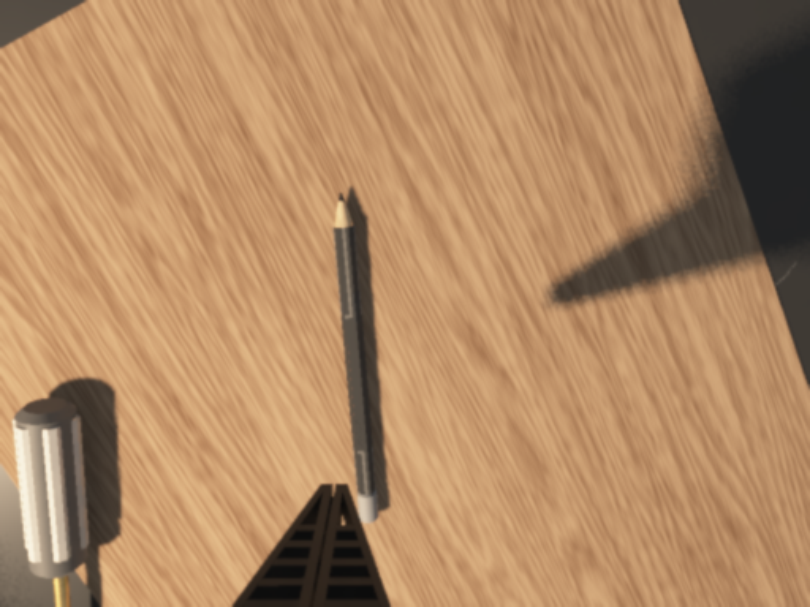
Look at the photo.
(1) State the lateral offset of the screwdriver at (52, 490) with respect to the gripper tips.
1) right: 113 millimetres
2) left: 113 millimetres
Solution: 2
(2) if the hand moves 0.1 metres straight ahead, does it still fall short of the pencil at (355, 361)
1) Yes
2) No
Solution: 2
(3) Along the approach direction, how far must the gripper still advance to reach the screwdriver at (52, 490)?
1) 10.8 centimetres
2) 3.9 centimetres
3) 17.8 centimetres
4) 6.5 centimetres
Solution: 4
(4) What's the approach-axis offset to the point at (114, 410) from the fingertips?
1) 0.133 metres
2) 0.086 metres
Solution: 2
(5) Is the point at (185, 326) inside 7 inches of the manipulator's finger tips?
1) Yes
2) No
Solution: 1
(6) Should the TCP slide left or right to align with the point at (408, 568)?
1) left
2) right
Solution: 2
